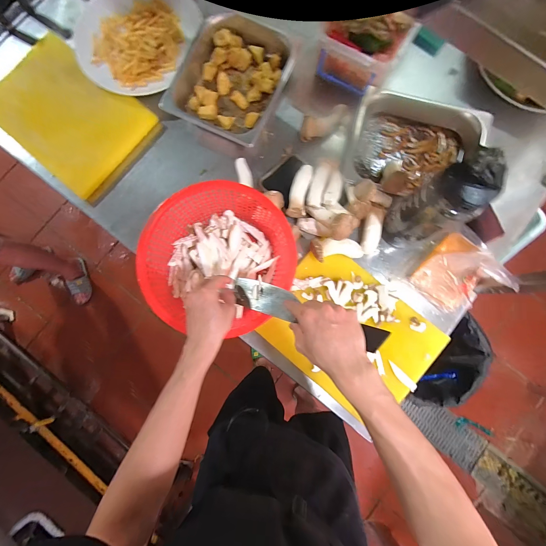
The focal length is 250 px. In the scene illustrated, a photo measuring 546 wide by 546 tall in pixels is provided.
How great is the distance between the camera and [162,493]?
1.099 feet

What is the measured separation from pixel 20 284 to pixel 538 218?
7.730 ft

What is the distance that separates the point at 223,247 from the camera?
62.6cm

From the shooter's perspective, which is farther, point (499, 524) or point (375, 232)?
point (499, 524)

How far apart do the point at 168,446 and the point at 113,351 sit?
135.3cm

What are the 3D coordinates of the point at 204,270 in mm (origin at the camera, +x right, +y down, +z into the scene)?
(-163, -5, 596)

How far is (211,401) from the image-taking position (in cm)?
122.0

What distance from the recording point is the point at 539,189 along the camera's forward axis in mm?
677

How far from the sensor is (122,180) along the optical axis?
697 millimetres

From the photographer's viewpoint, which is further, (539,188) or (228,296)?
(539,188)

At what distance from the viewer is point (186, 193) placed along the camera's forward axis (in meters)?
0.569

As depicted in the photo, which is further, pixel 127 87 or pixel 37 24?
pixel 37 24

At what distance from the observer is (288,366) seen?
0.633 m

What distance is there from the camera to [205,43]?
0.687 meters

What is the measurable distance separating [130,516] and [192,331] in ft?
0.742

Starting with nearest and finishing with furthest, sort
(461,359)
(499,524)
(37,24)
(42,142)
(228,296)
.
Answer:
(228,296) → (42,142) → (37,24) → (461,359) → (499,524)

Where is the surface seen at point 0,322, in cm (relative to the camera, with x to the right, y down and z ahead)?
(-149.4, 27.1, 135.1)

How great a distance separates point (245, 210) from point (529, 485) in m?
2.104

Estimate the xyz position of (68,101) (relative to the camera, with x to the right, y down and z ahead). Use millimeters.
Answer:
(-561, -471, 691)

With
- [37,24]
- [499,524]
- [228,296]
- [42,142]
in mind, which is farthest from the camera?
[499,524]

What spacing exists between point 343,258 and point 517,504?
71.77 inches

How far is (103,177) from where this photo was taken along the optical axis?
2.311ft

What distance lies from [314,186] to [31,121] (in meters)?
0.755
